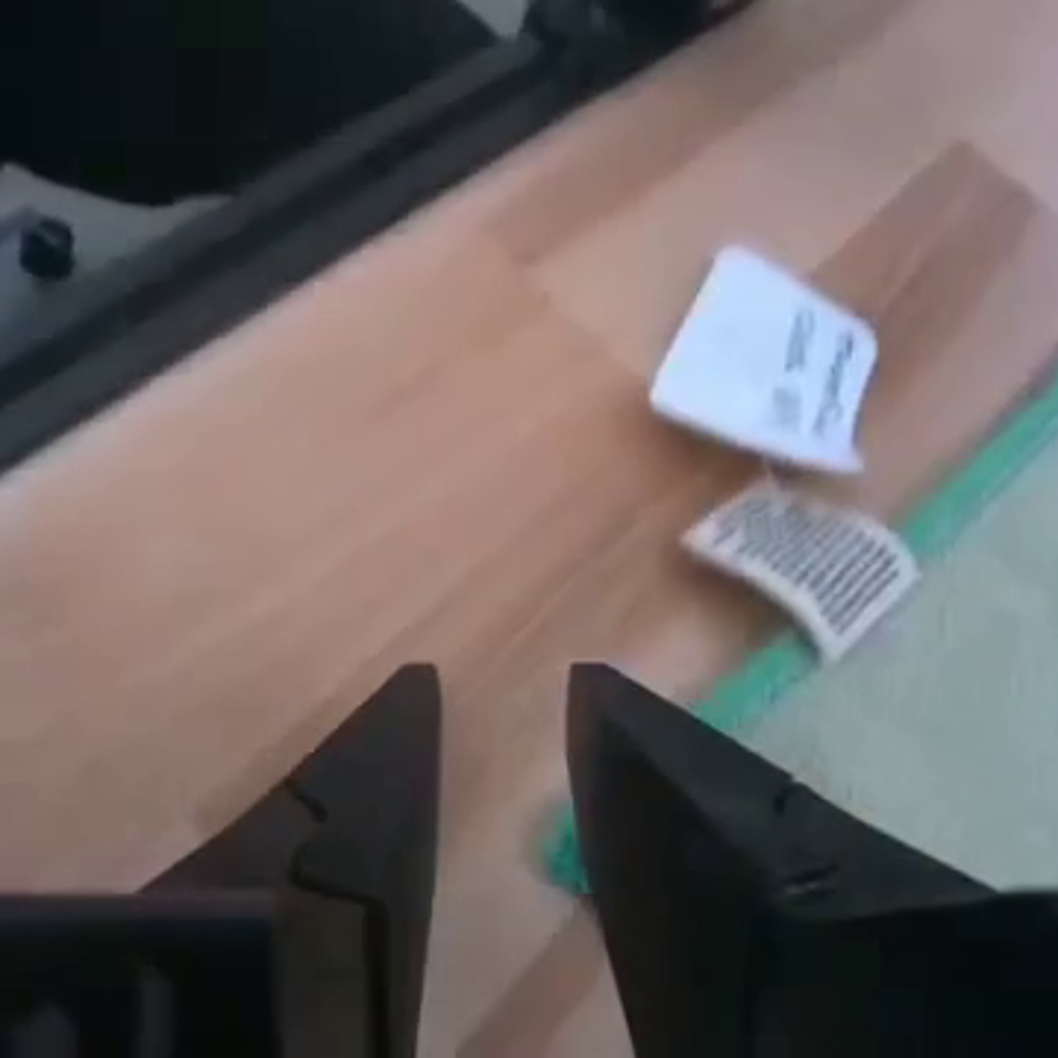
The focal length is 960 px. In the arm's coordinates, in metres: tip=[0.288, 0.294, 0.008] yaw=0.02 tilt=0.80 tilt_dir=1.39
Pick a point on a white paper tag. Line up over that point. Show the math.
White paper tag: pixel (830, 562)
Going straight down, the gripper lands at: (452, 739)
Error right in the image ≈ 0.063 m
Error up in the image ≈ 0.031 m
Image right, in the arm's axes = (cos(yaw), sin(yaw)) = (cos(0.02), sin(0.02)) = (1.000, 0.020)
Image up, in the arm's axes = (-sin(yaw), cos(yaw)) = (-0.020, 1.000)
Move = error right × image right + error up × image up = 0.063 × (1.000, 0.020) + 0.031 × (-0.020, 1.000) = (0.062, 0.032) m
New position = tip + move = (0.288, 0.294) + (0.062, 0.032) = (0.350, 0.326) m
Distance to move = √(0.062² + 0.032²) = 0.070 m
Lined up already (within 0.02 m)? 0.070 ≥ 0.02, so no
